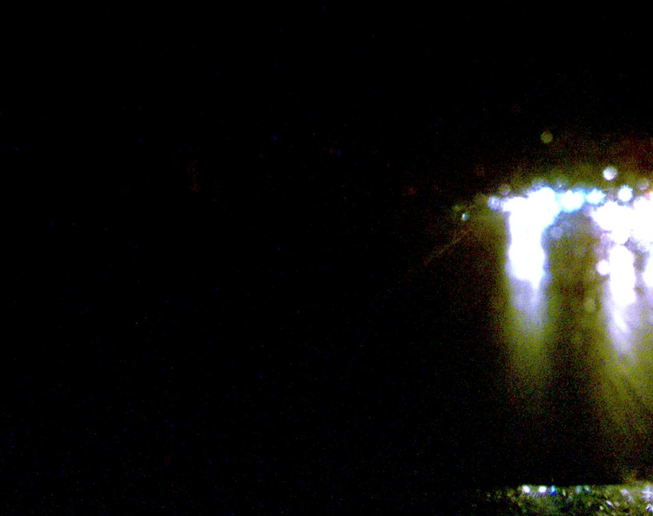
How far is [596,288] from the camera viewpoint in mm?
8861

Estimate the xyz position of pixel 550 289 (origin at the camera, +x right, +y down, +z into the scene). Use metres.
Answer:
(3.58, 0.58, 9.02)

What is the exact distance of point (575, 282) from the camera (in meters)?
9.63

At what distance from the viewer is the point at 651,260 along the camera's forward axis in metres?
12.6

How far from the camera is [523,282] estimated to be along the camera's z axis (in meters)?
9.95

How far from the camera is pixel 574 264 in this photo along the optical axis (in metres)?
11.9

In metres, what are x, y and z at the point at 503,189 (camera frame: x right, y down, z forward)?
(23.22, -9.06, 74.97)

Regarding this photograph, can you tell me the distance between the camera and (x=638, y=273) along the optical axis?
34.6ft

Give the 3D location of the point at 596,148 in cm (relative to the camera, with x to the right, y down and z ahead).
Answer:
(121, -49, 241)

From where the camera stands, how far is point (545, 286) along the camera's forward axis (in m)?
9.31

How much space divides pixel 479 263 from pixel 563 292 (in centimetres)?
433

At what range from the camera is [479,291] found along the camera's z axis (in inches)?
369

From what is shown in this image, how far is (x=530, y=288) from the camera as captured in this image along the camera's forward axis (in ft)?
29.9
